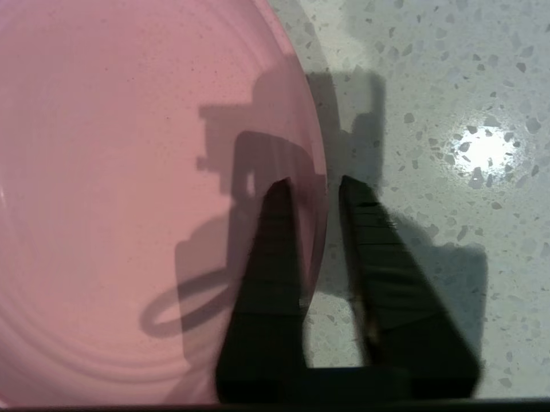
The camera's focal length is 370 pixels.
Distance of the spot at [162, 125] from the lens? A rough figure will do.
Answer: 16 centimeters
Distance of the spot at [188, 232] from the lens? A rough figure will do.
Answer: 16 centimeters
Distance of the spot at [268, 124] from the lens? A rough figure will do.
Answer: 14 centimeters
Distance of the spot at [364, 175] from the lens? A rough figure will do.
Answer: 14 centimeters
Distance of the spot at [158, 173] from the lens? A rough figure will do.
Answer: 16 centimeters
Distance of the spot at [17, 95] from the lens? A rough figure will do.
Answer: 17 centimeters
